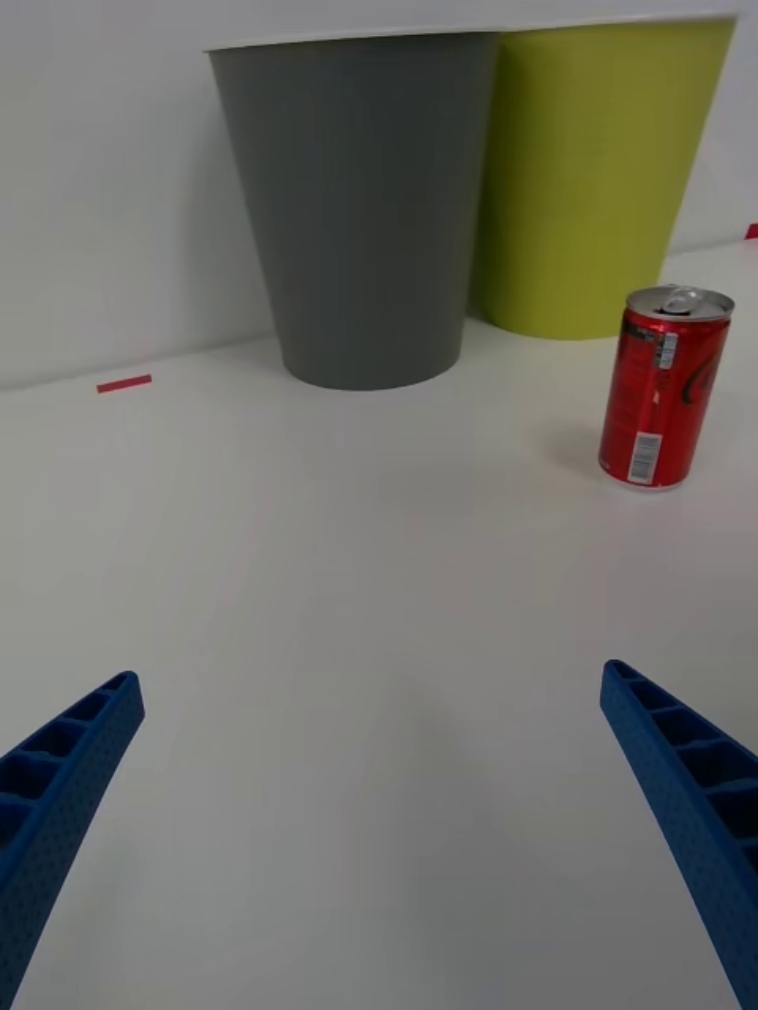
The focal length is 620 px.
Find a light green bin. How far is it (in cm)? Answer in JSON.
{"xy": [600, 166], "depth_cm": 46.2}
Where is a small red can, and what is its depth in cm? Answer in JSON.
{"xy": [665, 385], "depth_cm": 31.8}
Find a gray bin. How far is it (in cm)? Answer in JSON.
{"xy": [360, 207], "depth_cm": 40.8}
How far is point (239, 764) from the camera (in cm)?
22.1
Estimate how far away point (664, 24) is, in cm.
40.4
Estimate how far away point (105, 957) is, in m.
0.171
